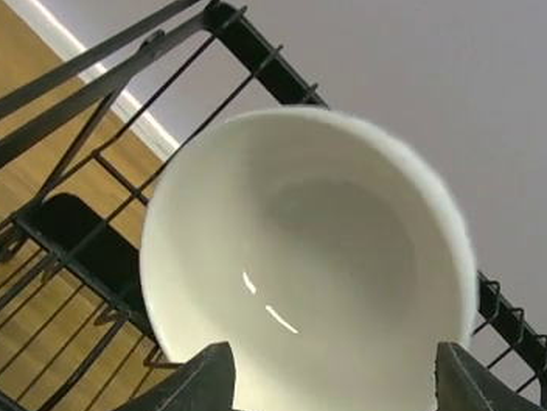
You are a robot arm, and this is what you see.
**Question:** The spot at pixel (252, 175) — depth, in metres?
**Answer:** From the lens, the spot at pixel (252, 175) is about 0.230 m away.

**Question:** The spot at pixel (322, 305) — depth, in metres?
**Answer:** From the lens, the spot at pixel (322, 305) is about 0.245 m away.

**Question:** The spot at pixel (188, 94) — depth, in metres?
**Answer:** From the lens, the spot at pixel (188, 94) is about 0.568 m away.

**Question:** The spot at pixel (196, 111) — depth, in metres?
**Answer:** From the lens, the spot at pixel (196, 111) is about 0.573 m away.

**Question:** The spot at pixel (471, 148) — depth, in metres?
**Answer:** From the lens, the spot at pixel (471, 148) is about 0.484 m away.

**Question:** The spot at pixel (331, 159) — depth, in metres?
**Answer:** From the lens, the spot at pixel (331, 159) is about 0.222 m away.

